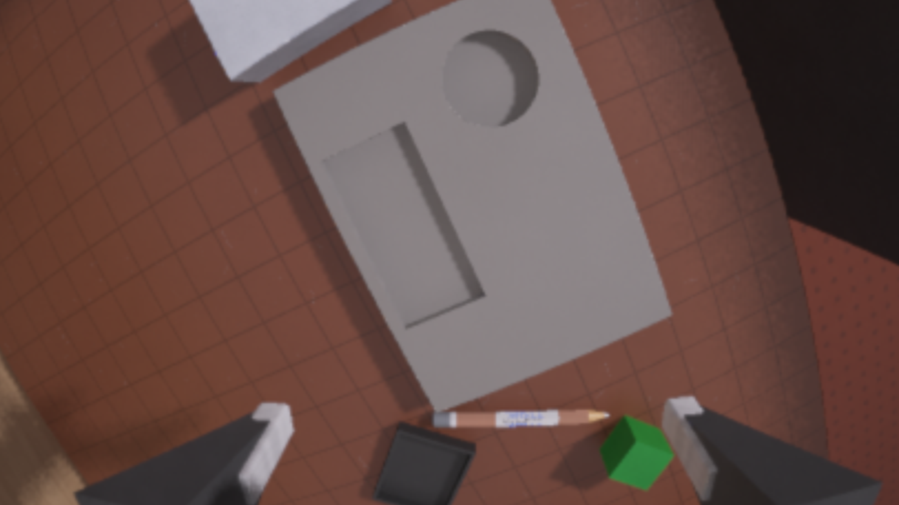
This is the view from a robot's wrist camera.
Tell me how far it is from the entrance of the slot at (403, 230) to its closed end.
0.7 centimetres
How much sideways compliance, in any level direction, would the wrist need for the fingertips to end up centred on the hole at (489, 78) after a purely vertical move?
8.6 centimetres
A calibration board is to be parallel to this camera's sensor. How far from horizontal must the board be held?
16 degrees
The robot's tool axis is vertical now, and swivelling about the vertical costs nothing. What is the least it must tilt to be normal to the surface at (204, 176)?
0 degrees
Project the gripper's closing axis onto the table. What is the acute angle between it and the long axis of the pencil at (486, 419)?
1 degree
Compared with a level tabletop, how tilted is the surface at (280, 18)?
0 degrees
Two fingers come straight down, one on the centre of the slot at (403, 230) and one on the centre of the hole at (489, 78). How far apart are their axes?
9.0 centimetres
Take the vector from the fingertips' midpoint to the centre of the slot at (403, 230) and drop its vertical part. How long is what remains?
3.6 centimetres
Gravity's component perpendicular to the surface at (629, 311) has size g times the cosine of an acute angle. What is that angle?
0 degrees
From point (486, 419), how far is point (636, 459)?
9.9 centimetres
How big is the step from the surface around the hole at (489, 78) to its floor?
1.0 centimetres
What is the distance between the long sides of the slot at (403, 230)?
5.0 centimetres
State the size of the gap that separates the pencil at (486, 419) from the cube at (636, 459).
1.2 centimetres
